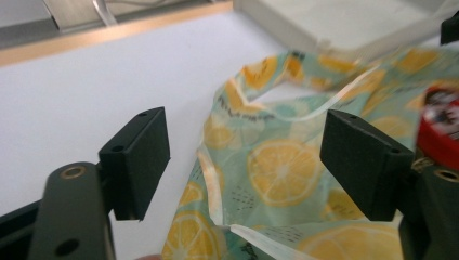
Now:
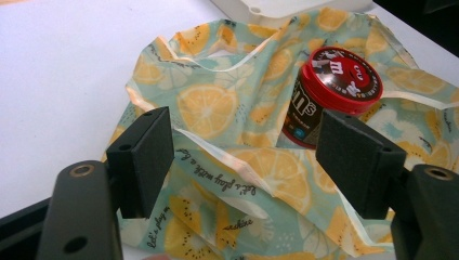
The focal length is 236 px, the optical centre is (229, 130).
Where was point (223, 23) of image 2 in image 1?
[290, 55]
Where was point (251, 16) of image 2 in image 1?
[320, 50]
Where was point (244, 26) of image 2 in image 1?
[313, 59]
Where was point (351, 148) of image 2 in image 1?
on the gripper
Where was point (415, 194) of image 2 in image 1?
on the gripper
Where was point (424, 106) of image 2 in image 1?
out of view
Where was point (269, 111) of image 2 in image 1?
hidden
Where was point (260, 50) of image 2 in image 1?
[348, 91]
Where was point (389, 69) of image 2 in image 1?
out of view
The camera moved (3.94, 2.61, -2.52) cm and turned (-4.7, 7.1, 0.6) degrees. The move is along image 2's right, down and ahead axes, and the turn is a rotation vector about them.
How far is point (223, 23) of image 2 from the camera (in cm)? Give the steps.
In image 1: (290, 55)
Lens distortion: small
With the camera's turn undone = (290, 55) rotated by (4.7, -7.1, -0.6) degrees = (260, 35)
Parallax in x = 260 - 223 = 37 px
Pixels from centre = 260 - 229 = 31 px
Depth = (focal length * move right - pixels from centre * move ahead) / parallax = (236 * 3.94 - 31 * (-2.52)) / 37 = (929.84 - (-78.12)) / 37 = 1007.96 / 37 = 27.2 cm
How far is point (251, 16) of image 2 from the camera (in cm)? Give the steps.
In image 1: (320, 50)
Lens distortion: small
With the camera's turn undone = (320, 50) rotated by (4.7, -7.1, -0.6) degrees = (289, 31)
Parallax in x = 289 - 251 = 38 px
Pixels from centre = 289 - 229 = 60 px
Depth = (focal length * move right - pixels from centre * move ahead) / parallax = (236 * 3.94 - 60 * (-2.52)) / 38 = (929.84 - (-151.2)) / 38 = 1081.04 / 38 = 28.4 cm
